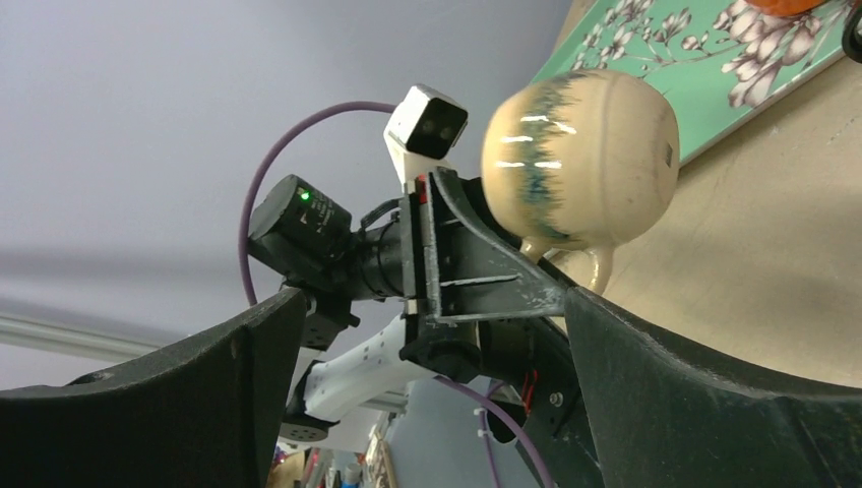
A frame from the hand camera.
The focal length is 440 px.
(1) Of the green floral tray and the beige mug, which has the smaller depth? Reply in plain English.
Solution: The beige mug.
(2) how wide would u say the beige mug is
[cm] Reply in plain English.
Solution: Looks like 9.6 centimeters.
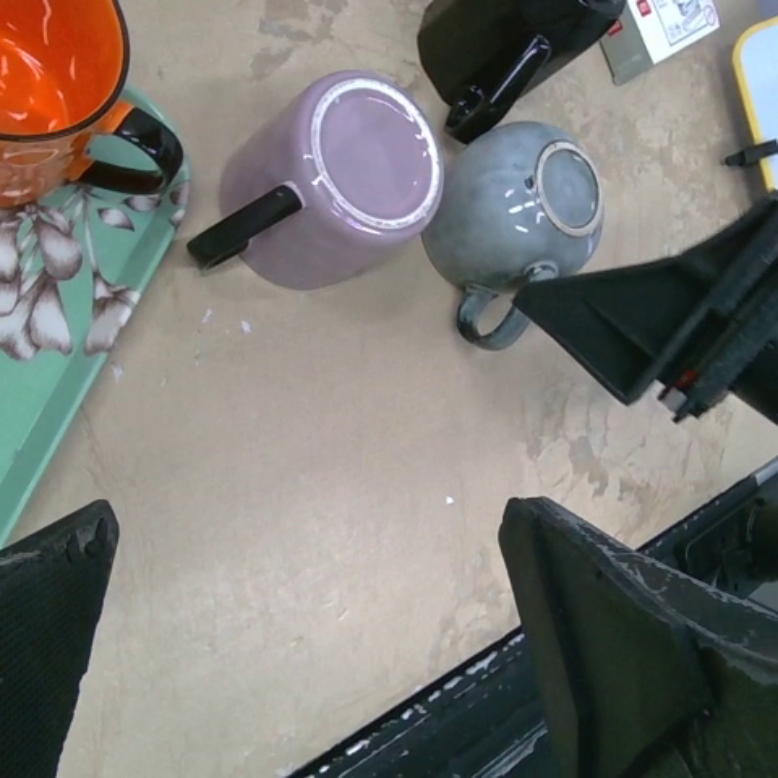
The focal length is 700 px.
(3) how wide would u say the purple mug is
[cm] Reply in plain English.
Solution: Looks like 8.1 centimeters.
